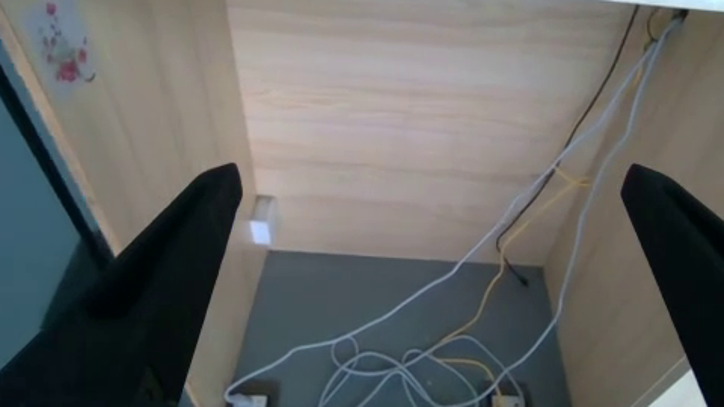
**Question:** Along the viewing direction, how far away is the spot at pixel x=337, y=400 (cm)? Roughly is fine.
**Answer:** 115 cm

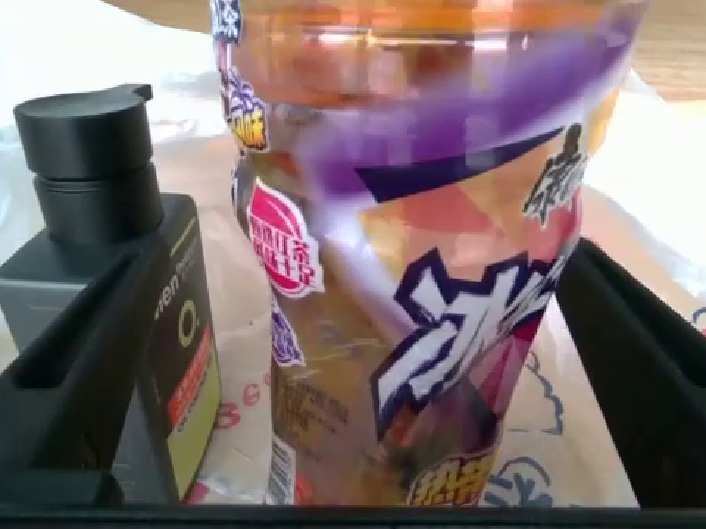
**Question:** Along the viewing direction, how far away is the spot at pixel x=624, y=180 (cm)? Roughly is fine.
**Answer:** 32 cm

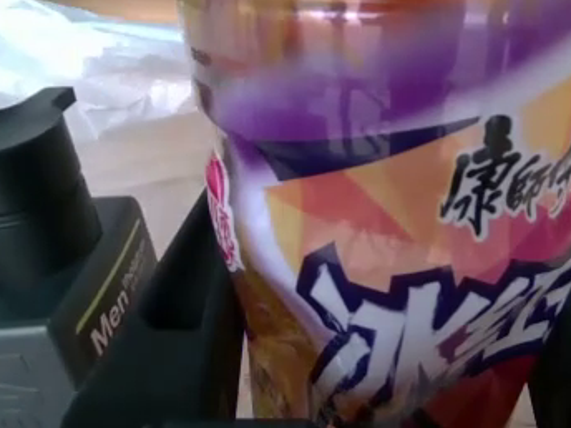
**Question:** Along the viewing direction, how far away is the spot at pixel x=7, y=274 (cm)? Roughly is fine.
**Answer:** 14 cm

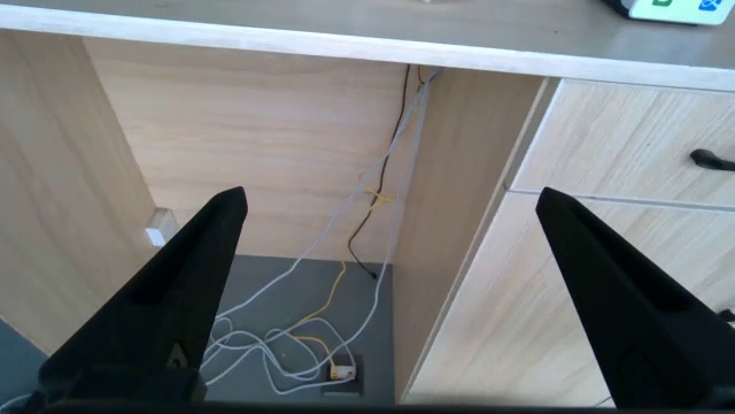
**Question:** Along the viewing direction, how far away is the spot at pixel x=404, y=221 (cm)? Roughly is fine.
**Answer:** 110 cm

